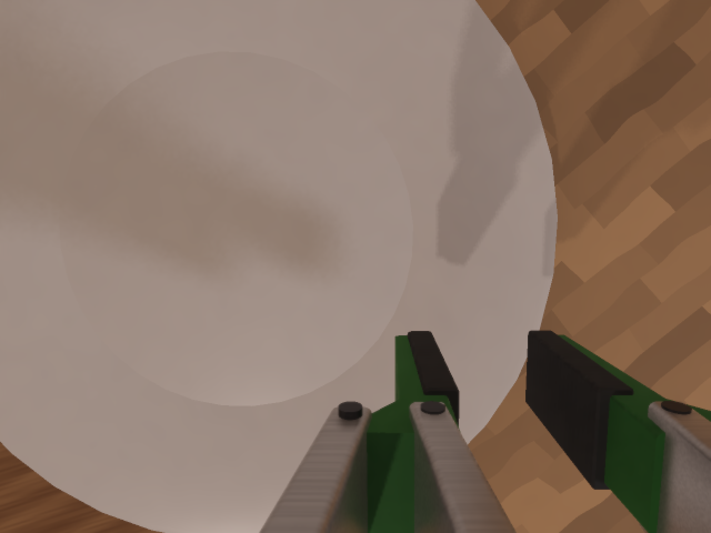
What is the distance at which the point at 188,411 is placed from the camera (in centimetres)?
19.9

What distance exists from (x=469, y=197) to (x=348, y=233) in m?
0.051

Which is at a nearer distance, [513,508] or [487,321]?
[487,321]

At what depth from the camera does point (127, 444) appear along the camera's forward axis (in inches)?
7.66

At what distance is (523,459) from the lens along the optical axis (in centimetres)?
20.7

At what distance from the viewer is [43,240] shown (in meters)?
0.190

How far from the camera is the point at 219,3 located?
0.576 feet

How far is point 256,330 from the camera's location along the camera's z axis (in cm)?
19.6

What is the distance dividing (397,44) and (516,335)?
12.3 centimetres

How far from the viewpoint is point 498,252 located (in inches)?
7.18

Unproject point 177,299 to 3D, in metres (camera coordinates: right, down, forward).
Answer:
(-0.076, 0.014, 0.195)

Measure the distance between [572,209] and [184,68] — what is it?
0.556 feet

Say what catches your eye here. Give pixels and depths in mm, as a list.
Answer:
- plate (252, 235): 191 mm

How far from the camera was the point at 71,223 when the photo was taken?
19.1cm

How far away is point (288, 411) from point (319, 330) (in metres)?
0.038

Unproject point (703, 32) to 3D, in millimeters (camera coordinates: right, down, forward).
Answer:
(140, -94, 184)
